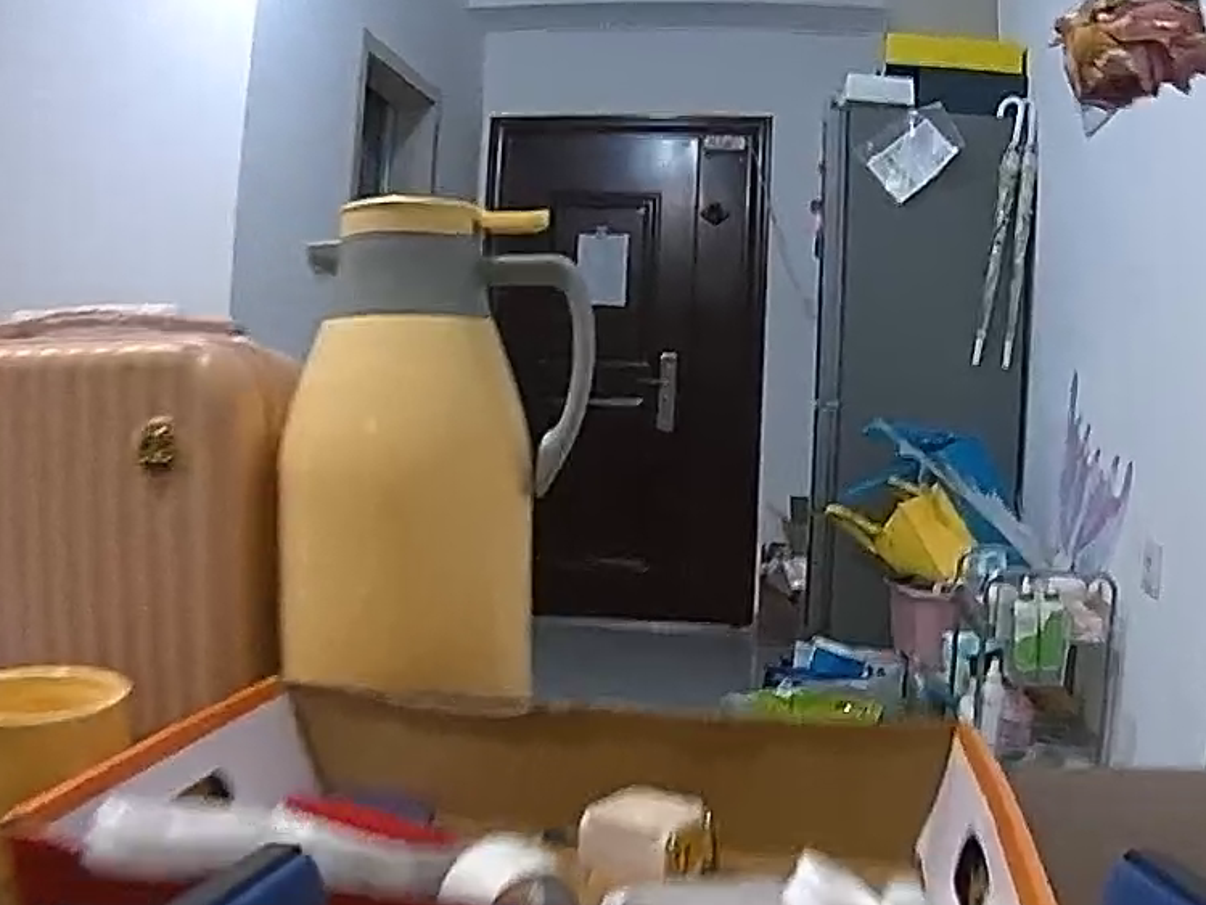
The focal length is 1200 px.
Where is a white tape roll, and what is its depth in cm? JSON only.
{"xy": [504, 870], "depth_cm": 38.3}
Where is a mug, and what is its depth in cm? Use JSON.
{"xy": [4, 738], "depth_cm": 42.9}
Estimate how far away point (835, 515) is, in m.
3.03
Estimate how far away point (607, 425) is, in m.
4.82
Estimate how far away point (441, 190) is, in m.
4.29
